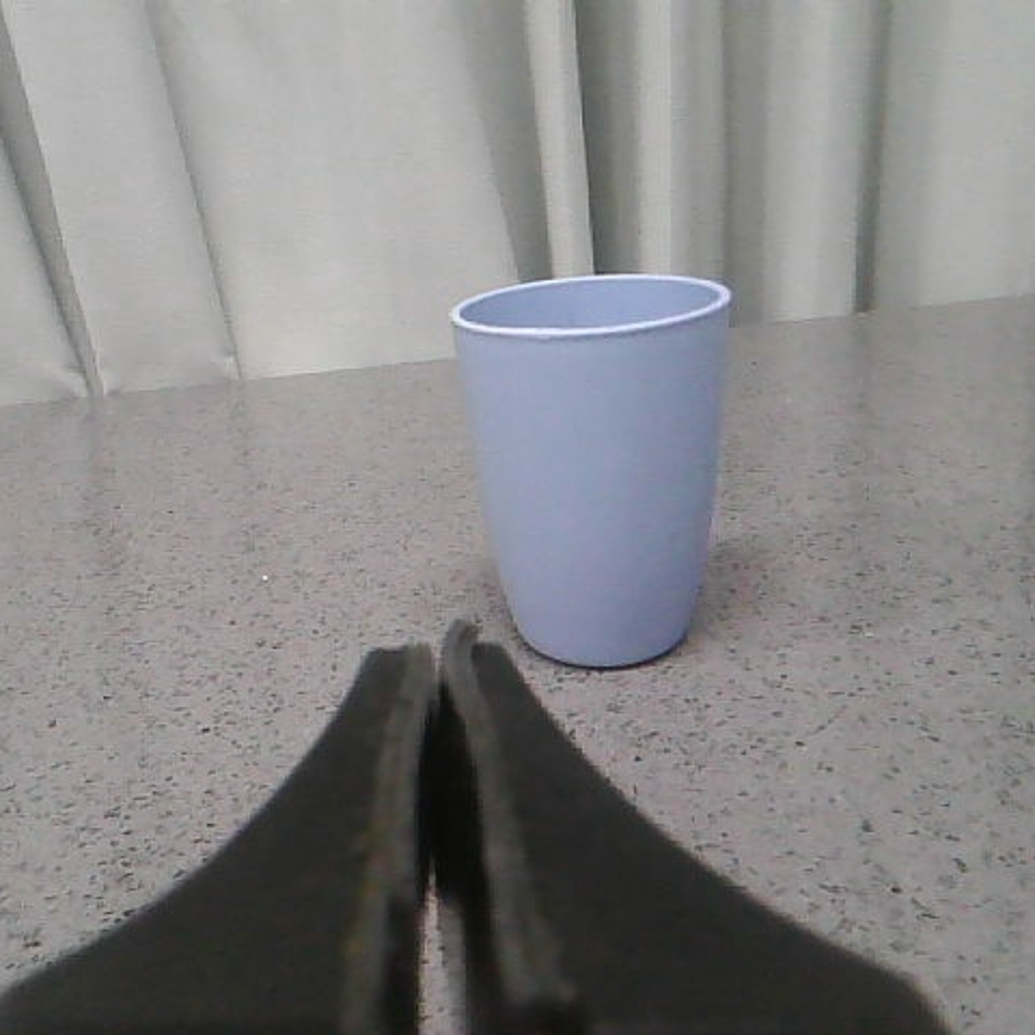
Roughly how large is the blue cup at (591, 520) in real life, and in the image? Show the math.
Real size ≈ 12.1 cm
Edge pixels: (591, 277), (591, 667)
Size in pixels = 667 - 277 = 390 px
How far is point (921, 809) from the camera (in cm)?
24.3
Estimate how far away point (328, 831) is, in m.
0.079
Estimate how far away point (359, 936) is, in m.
0.065
